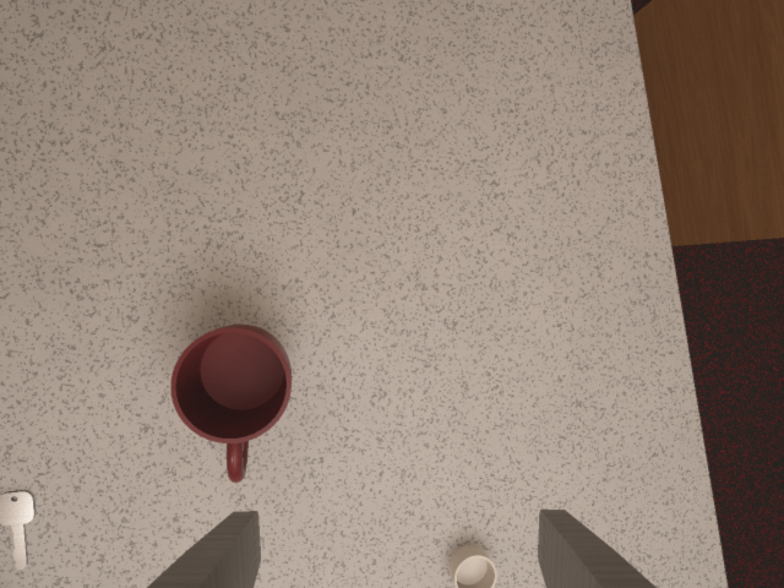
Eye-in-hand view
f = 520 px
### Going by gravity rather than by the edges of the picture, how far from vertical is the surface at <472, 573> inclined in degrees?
90 degrees

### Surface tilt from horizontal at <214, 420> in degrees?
87 degrees

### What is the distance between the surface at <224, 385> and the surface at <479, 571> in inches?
9.6 inches

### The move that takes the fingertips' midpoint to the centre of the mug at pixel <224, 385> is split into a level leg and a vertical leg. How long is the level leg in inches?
2.6 inches

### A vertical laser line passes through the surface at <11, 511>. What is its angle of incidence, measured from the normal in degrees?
0 degrees

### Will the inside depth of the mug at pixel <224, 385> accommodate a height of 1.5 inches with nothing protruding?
yes

